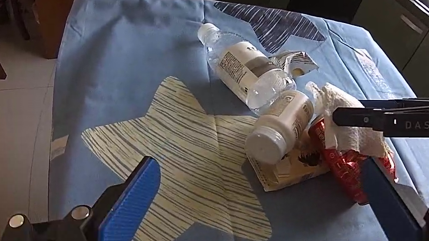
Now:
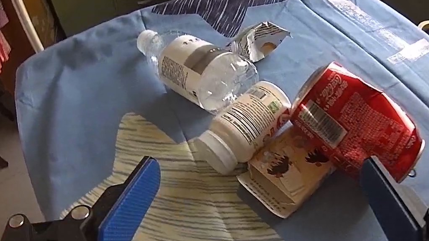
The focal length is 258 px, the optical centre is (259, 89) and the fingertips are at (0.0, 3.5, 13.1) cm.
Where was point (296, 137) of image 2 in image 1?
[297, 142]
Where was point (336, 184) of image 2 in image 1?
[312, 185]
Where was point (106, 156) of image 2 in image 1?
[143, 101]
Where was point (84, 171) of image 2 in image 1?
[120, 105]
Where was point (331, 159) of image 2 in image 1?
[328, 164]
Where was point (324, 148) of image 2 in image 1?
[330, 155]
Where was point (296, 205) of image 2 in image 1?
[279, 185]
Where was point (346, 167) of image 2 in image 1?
[342, 174]
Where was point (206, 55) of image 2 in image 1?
[264, 65]
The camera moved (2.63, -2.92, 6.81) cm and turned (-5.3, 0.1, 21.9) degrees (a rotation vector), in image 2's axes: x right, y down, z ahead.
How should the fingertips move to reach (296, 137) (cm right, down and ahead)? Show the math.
In image 1: (297, 142)
Lens distortion: small
Corrected for the turn = (297, 142) rotated by (5.3, -0.1, -21.9) degrees = (308, 100)
Parallax in y = 100 - 137 = -37 px
Pixels from centre = 100 - 89 = 11 px
Depth = (focal length × move down - pixels from centre × move ahead) / parallax = (258 × (-2.92) - 11 × 6.81) / (-37) = (-753.36 - 74.91) / (-37) = -828.27 / (-37) = 22.4 cm
Right of the camera = (x - centre x) × depth / focal length = (296 - 259) × 22.4 / 258 = 3.2 cm
Down from the camera = (y - centre y) × depth / focal length = (137 - 89) × 22.4 / 258 = 4.2 cm
From the fingertips = (right, down, depth) - fingertips = (3.2, 4.2, 22.4) - (0.0, 3.5, 13.1) = (3.2, 0.7, 9.3) cm
Between the fingers? no
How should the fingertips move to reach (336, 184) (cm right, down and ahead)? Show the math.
In image 1: (312, 185)
Lens distortion: significant, but it mostly cancels in the depth
Corrected for the turn = (312, 185) rotated by (5.3, -0.1, -21.9) degrees = (337, 134)
Parallax in y = 134 - 184 = -50 px
Pixels from centre = 134 - 89 = 45 px
Depth = (focal length × move down - pixels from centre × move ahead) / parallax = (258 × (-2.92) - 45 × 6.81) / (-50) = (-753.36 - 306.45) / (-50) = -1059.81 / (-50) = 21.2 cm
Right of the camera ≈ 6.9 cm
Down from the camera ≈ 8.4 cm
From the fingertips = (right, down, depth) - fingertips = (6.9, 8.4, 21.2) - (0.0, 3.5, 13.1) = (6.9, 4.9, 8.1) cm
Between the fingers? no
